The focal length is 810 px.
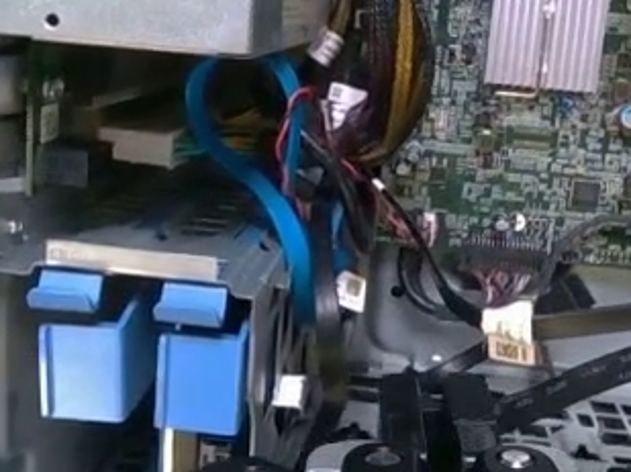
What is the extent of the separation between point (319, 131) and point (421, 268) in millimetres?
104

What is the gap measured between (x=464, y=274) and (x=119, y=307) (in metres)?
0.160

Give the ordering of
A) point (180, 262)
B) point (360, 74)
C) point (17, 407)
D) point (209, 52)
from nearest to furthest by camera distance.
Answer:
1. point (209, 52)
2. point (180, 262)
3. point (17, 407)
4. point (360, 74)

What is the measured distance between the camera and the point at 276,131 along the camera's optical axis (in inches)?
10.62

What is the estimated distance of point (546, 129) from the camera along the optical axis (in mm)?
313

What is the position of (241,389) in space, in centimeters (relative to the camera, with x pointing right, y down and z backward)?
(-1.9, 3.9, -21.3)

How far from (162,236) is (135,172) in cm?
5.1

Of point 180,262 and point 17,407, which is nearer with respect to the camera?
point 180,262

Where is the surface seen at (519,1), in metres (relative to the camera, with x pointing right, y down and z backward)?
(0.077, -0.089, -0.294)

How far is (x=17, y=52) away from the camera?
0.206 m

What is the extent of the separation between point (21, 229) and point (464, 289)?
0.588 feet

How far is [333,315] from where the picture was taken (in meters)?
0.241

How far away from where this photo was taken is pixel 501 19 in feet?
0.974

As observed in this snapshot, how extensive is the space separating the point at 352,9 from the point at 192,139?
0.312ft

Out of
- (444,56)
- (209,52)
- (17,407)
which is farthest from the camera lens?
(444,56)

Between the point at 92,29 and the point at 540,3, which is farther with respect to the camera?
the point at 540,3

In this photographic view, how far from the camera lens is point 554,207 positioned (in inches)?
12.66

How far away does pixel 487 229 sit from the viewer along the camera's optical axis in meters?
0.328

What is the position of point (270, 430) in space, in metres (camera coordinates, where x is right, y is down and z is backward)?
(-0.013, 0.057, -0.249)

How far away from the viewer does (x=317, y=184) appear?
259 millimetres

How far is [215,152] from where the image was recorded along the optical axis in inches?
10.11

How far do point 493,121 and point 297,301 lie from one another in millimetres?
122
